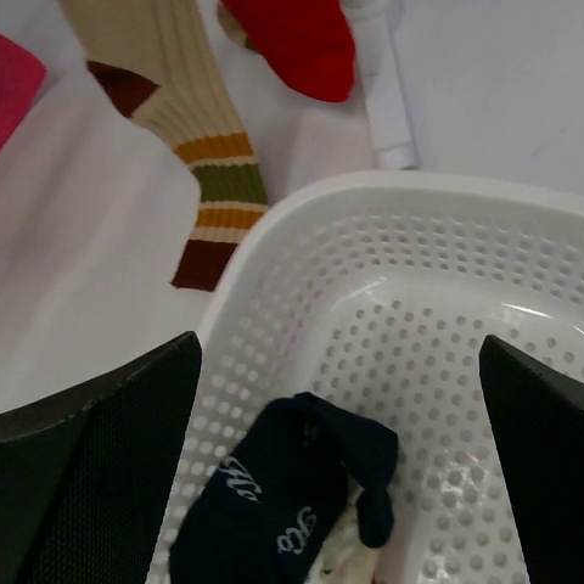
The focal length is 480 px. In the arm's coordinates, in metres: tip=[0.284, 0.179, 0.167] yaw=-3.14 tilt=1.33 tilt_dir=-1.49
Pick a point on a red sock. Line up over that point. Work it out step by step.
Red sock: at (303, 37)
Where the gripper would land: (417, 427)
Error right in the image ≈ -0.049 m
Error up in the image ≈ 0.242 m
Image right, in the arm's axes = (cos(yaw), sin(yaw)) = (cos(-3.14), sin(-3.14)) = (-1.000, -0.002)
Image up, in the arm's axes = (-sin(yaw), cos(yaw)) = (0.002, -1.000)
Move = error right × image right + error up × image up = -0.049 × (-1.000, -0.002) + 0.242 × (0.002, -1.000) = (0.049, -0.242) m
Target = tip + move = (0.284, 0.179) + (0.049, -0.242) = (0.333, -0.063) m
Length of the move = √(0.049² + (-0.242)²) = 0.247 m
Lined up to begin with (within 0.02 m)? 0.247 ≥ 0.02, so no
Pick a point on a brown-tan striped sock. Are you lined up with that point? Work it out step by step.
Brown-tan striped sock: at (149, 55)
Where the gripper would land: (417, 427)
Error right in the image ≈ -0.124 m
Error up in the image ≈ 0.195 m
Image right, in the arm's axes = (cos(yaw), sin(yaw)) = (cos(-3.14), sin(-3.14)) = (-1.000, -0.002)
Image up, in the arm's axes = (-sin(yaw), cos(yaw)) = (0.002, -1.000)
Move = error right × image right + error up × image up = -0.124 × (-1.000, -0.002) + 0.195 × (0.002, -1.000) = (0.124, -0.195) m
Target = tip + move = (0.284, 0.179) + (0.124, -0.195) = (0.408, -0.016) m
Length of the move = √(0.124² + (-0.195)²) = 0.231 m
Lined up (within 0.02 m)? 0.231 ≥ 0.02, so no
